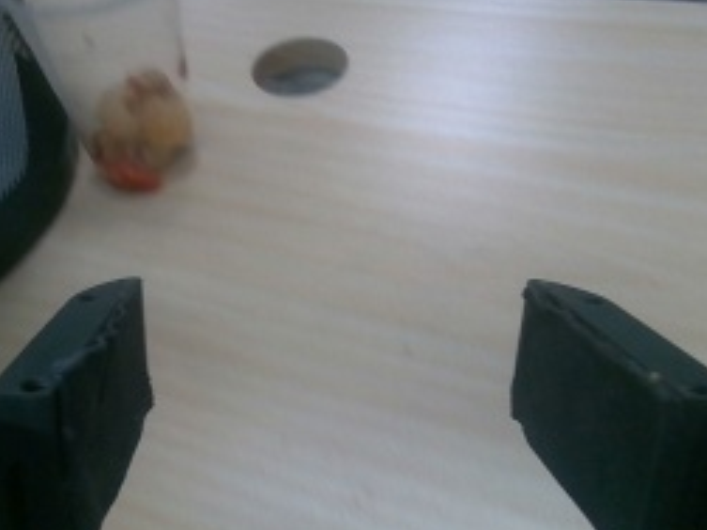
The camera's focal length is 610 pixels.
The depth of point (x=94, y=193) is twenty-seven centimetres.
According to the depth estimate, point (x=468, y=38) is thirty-three centimetres from the camera.
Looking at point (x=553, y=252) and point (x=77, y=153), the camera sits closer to point (x=553, y=252).
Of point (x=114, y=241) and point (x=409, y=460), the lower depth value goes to point (x=409, y=460).
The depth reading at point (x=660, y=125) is twenty-eight centimetres.
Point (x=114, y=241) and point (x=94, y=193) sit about three centimetres from each other.
